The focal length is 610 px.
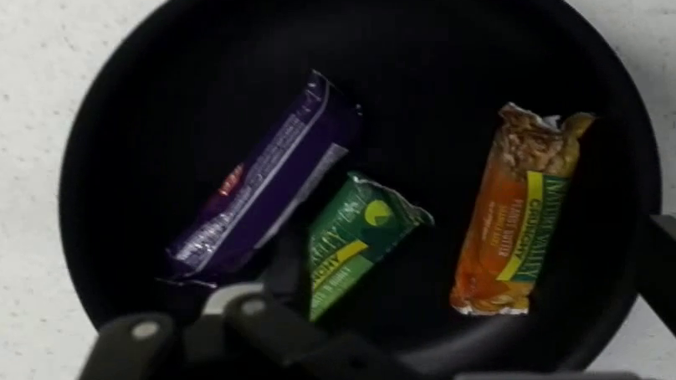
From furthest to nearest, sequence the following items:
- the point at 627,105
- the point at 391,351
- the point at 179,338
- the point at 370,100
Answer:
the point at 391,351
the point at 370,100
the point at 627,105
the point at 179,338

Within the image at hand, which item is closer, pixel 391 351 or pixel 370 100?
pixel 370 100

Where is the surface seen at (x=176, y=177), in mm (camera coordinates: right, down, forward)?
(-86, -7, 332)

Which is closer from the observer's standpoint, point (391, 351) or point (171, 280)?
point (171, 280)

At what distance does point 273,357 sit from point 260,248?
232mm

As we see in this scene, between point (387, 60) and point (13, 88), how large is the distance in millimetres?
192

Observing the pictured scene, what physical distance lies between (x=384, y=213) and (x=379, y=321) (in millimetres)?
87

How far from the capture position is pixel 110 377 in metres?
0.095

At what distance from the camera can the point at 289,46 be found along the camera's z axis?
11.96 inches

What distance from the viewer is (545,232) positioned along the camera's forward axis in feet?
1.044

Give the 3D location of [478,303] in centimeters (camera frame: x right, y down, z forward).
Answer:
(7.9, 6.4, 34.3)

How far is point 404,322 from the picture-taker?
37.3 centimetres

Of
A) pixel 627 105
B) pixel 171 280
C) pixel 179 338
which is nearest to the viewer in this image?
pixel 179 338

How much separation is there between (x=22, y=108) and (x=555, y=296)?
1.008 feet

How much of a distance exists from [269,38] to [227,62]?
0.025 m

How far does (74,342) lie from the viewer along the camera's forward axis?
0.391 m

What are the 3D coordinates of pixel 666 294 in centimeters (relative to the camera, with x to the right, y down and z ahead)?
(7.9, 2.5, 14.5)

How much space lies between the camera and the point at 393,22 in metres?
0.297

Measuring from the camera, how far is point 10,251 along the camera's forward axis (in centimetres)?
36.2

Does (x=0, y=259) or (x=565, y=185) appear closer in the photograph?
(x=565, y=185)

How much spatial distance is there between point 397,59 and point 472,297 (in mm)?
138

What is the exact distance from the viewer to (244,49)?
0.304 m

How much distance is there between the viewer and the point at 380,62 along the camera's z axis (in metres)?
0.306
